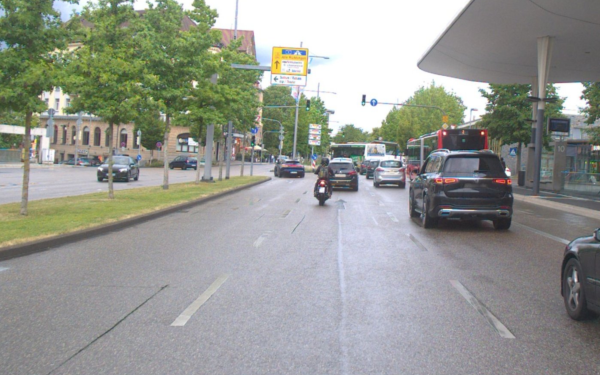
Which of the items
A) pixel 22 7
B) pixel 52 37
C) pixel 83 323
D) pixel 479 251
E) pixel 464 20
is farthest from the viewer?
pixel 464 20

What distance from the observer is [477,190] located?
50.1 ft

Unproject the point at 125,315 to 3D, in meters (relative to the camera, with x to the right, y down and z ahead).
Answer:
(-1.68, 1.17, 6.85)

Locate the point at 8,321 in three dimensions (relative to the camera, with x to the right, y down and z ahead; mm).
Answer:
(-2688, 1177, 6612)

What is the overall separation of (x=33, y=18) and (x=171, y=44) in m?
12.4

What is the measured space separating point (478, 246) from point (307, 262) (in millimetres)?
4012

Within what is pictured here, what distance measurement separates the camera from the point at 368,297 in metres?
8.00

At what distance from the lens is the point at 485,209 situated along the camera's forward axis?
15.2 meters

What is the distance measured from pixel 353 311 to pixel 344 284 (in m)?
1.65

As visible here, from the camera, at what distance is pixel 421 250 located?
12203mm

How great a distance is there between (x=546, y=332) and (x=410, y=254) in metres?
5.24

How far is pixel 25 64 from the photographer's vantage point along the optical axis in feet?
50.5

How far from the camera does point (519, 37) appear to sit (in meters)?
32.5

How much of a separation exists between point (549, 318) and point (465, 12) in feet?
83.7

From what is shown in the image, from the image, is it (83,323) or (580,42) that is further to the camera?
(580,42)

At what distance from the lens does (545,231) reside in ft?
51.9

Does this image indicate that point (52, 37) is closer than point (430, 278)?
No

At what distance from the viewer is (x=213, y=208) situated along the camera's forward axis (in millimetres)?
21123

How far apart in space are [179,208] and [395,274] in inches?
440

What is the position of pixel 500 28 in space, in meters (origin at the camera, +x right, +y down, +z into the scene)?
(9.34, -7.03, 31.59)

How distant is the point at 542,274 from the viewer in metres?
9.58

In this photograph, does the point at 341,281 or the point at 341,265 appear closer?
the point at 341,281

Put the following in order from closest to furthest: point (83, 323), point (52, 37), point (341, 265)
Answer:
point (83, 323) < point (341, 265) < point (52, 37)
